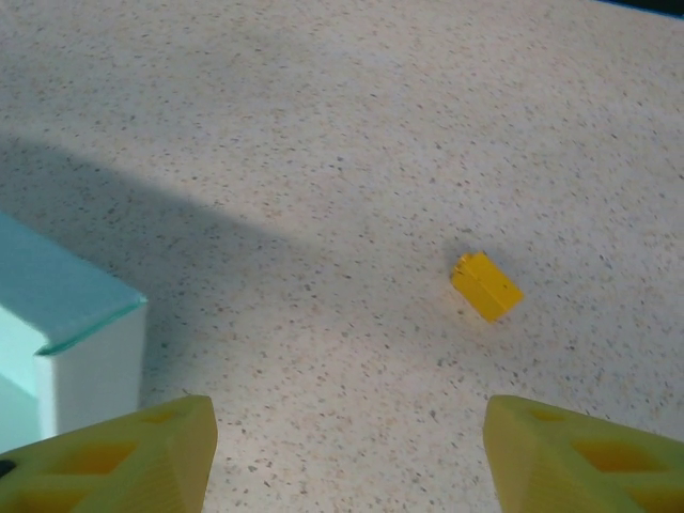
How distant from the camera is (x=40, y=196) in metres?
0.303

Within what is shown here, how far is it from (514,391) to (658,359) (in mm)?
100

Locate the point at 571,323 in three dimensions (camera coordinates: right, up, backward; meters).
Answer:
(0.152, -0.042, -0.277)

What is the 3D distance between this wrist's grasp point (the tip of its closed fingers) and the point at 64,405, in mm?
108

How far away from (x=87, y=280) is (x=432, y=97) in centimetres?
29.5

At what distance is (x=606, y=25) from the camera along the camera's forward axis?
38.7 cm

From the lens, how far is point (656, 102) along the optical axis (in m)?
0.352

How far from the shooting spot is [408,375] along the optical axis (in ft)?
0.857

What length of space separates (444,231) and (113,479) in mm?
268

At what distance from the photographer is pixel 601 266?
0.961 feet

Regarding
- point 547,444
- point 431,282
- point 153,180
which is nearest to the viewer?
point 547,444

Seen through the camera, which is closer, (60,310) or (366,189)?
(60,310)

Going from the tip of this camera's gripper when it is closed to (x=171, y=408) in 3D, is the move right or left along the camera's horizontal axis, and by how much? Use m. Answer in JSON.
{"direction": "left", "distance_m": 0.036}

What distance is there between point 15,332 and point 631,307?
1.104 feet

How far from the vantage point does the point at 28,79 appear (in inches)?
13.55

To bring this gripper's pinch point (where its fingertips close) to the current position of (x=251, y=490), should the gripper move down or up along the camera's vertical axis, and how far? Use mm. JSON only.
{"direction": "down", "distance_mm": 95}

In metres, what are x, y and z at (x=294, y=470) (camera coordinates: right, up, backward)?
(-0.028, -0.121, -0.239)

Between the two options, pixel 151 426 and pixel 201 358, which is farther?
pixel 201 358

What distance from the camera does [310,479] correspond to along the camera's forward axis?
0.779 ft

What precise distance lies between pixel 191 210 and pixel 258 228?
5.1 cm

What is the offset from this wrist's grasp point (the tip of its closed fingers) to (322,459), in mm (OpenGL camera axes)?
(-14, -81, -149)

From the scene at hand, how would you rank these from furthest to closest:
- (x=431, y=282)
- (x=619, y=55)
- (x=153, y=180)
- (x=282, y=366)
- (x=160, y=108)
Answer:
(x=619, y=55) > (x=160, y=108) > (x=153, y=180) > (x=431, y=282) > (x=282, y=366)

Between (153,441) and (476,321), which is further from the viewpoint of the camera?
(476,321)

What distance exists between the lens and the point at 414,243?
0.296 m

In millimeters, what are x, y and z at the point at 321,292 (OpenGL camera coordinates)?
(-15, -21, -280)

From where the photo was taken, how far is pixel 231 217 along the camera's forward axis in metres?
0.300

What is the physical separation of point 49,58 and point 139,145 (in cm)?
13.0
